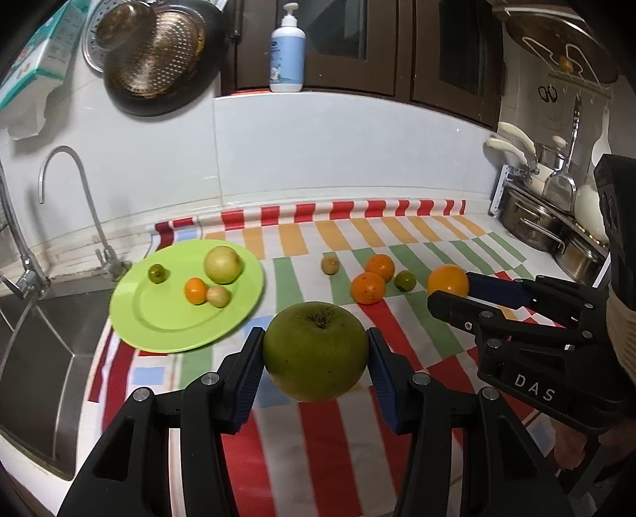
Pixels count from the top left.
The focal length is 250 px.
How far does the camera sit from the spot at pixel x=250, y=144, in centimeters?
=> 37.3 cm
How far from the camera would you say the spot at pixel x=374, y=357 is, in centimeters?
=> 9.5 cm
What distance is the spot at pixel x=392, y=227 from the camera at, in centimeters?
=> 46.6 cm
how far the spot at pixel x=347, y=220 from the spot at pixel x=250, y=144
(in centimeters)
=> 23.7 cm
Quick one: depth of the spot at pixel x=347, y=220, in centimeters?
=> 48.0 cm
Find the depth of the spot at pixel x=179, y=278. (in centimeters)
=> 31.2 cm
